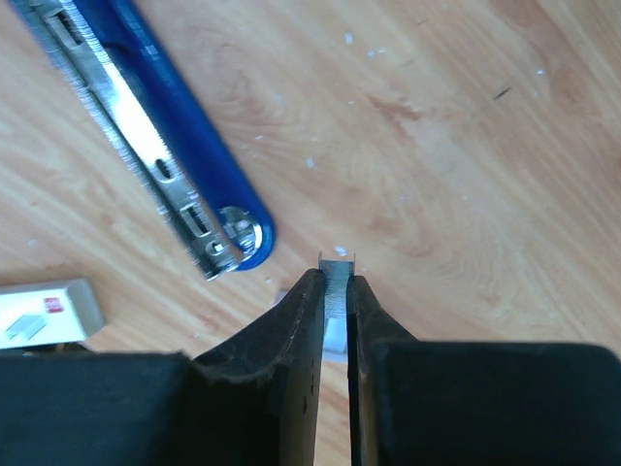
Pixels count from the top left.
For the fingers to line up with the white box at 34,315, the hand should shift fifteen centimetres left.
Looking through the camera, the white box at 34,315 is about twenty centimetres away.
